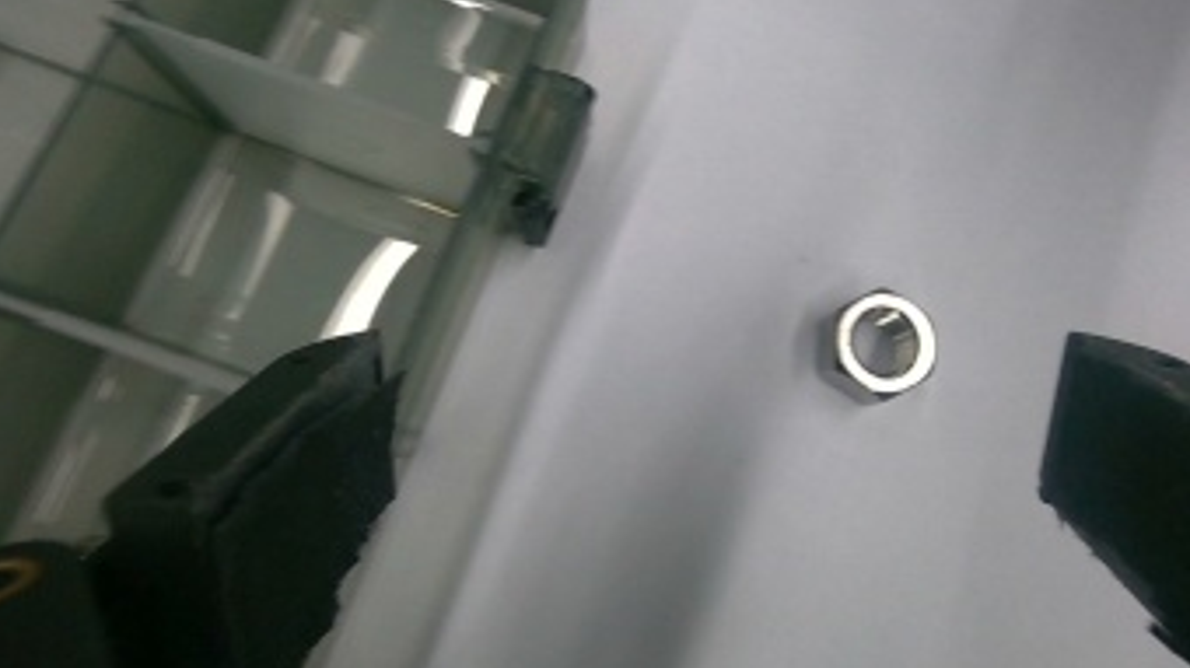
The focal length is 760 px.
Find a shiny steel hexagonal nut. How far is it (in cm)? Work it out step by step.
Pixel: (880, 327)
Edges: (839, 386), (916, 309)
Size in the image = sqrt((916 - 839)^2 + (386 - 309)^2) = 109 px
Actual size ≈ 2.2 cm
Depth = focal length * actual size / size in the image = 760 * 2.2 / 109 = 15.3 cm
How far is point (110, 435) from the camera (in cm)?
14.6
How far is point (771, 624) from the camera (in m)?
0.152
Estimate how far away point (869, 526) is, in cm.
15.8
